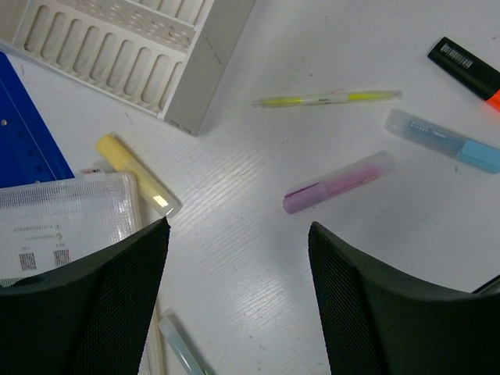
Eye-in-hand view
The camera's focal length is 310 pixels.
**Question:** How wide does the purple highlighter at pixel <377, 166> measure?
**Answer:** around 2.3 cm

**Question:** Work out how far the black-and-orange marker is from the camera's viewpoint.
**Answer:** around 29.6 cm

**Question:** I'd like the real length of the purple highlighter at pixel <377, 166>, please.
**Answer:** around 12.3 cm

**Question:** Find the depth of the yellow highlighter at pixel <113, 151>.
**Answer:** around 33.8 cm

